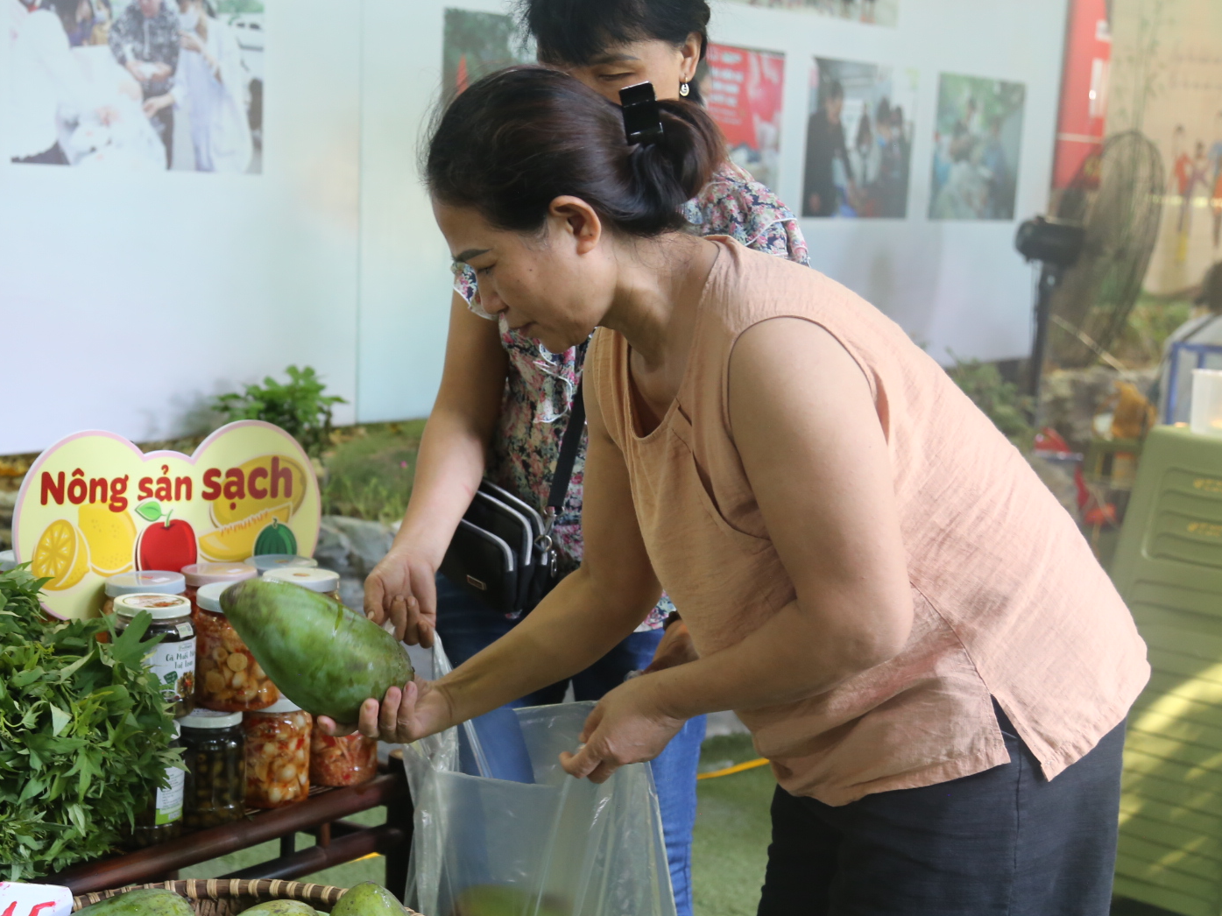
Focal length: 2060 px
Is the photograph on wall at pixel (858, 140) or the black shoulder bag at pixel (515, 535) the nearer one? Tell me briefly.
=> The black shoulder bag is closer.
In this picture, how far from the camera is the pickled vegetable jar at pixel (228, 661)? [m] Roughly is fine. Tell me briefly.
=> Estimated at 2.0 meters.
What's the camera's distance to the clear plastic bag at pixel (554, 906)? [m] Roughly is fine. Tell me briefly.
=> Somewhere near 1.9 meters.
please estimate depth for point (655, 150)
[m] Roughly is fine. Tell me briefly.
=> I'd say 1.6 meters.
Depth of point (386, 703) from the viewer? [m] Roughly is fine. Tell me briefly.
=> Roughly 1.8 meters from the viewpoint.
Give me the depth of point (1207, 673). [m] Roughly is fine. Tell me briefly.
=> I'd estimate 2.8 meters.
